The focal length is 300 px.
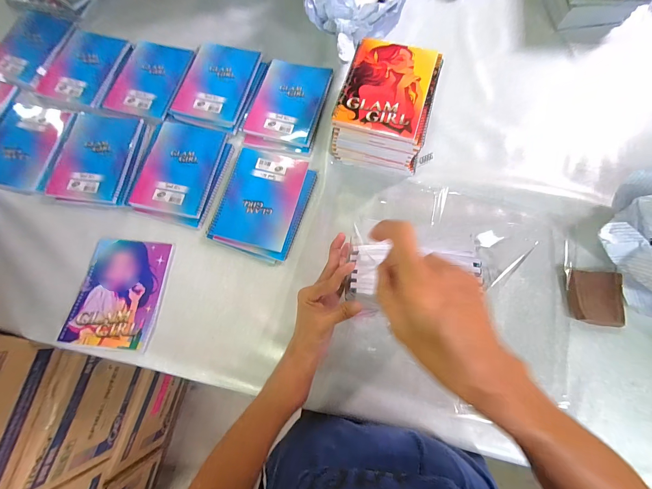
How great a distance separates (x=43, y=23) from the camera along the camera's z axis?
785 millimetres

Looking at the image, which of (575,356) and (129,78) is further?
(129,78)

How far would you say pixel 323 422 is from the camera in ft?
1.558

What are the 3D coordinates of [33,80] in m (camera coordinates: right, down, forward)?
(-0.699, -0.392, 0.712)

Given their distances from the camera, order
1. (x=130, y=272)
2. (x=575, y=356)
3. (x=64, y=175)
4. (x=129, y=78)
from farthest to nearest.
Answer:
(x=129, y=78) → (x=64, y=175) → (x=130, y=272) → (x=575, y=356)

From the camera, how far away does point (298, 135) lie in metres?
0.639

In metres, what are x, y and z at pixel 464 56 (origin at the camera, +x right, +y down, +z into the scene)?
(0.328, -0.444, 0.702)

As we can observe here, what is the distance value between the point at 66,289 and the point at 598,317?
100.4cm

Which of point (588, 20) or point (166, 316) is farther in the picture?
point (588, 20)

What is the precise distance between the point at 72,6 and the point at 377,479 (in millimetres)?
1210

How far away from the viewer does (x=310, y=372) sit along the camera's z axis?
1.242 ft

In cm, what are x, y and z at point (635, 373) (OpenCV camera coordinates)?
(50.8, 21.3, 48.8)

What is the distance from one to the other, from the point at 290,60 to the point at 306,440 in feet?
2.597

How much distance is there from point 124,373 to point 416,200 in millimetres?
879

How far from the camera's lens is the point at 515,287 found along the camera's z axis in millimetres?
538

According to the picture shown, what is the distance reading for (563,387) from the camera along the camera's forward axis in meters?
0.489

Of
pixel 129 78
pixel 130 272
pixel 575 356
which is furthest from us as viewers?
pixel 129 78

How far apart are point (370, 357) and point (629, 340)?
43.3 centimetres

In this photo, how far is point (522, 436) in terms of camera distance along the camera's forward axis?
19.8 cm

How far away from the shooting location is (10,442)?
21.72 inches

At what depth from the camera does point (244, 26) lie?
0.761 meters

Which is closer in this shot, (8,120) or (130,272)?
(130,272)

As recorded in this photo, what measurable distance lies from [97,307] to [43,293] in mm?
150
